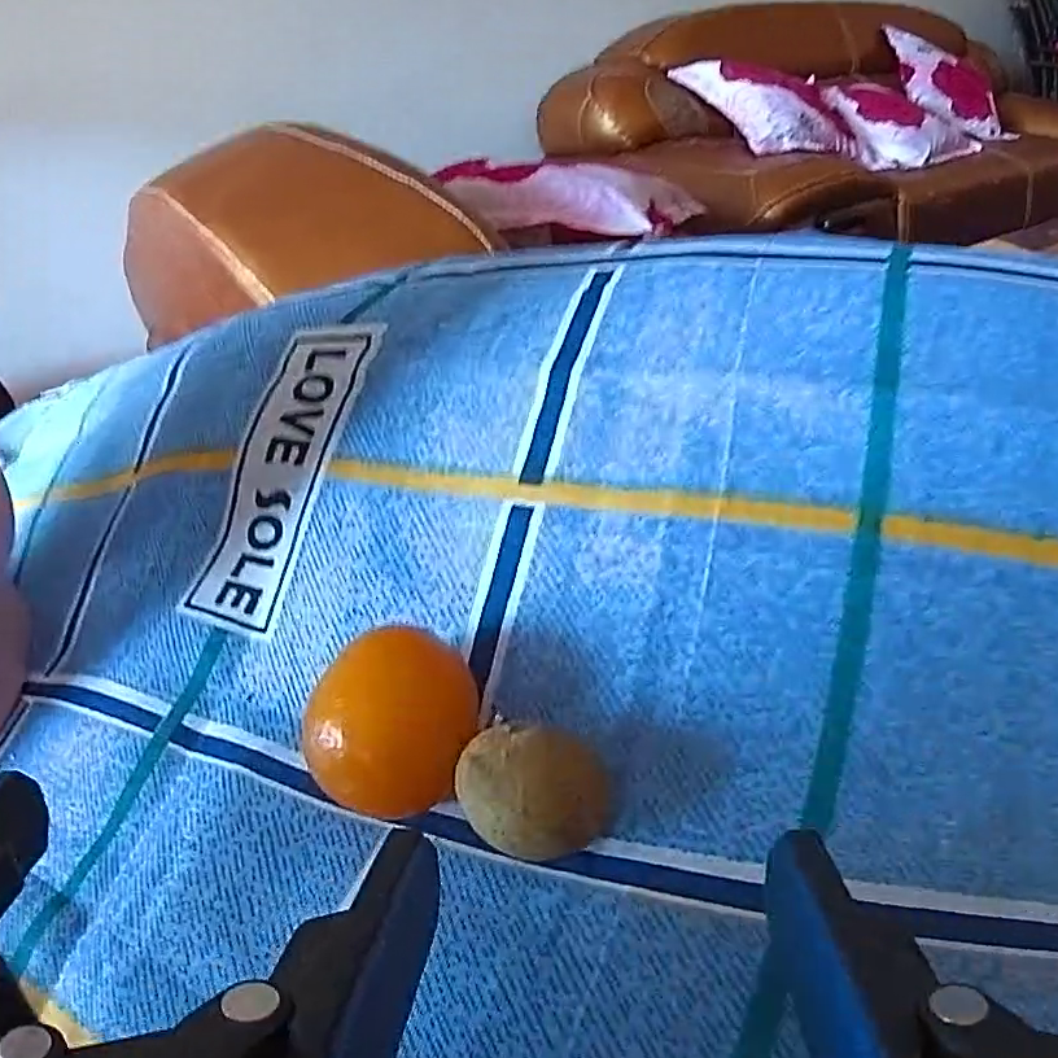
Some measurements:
* **grip width for the brownish-green round fruit at pixel (533, 787):** 2.8 cm
* **distance from camera to the brownish-green round fruit at pixel (533, 787):** 14.2 cm
* **viewer distance to the orange at pixel (389, 722):** 14.9 cm
